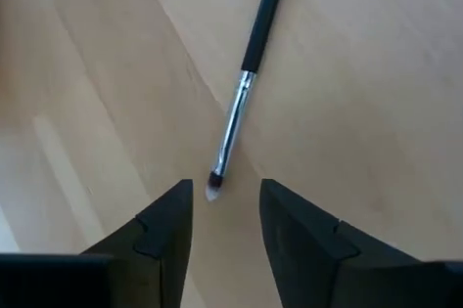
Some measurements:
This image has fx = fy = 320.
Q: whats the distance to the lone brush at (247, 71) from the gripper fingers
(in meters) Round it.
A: Estimated at 0.05 m.
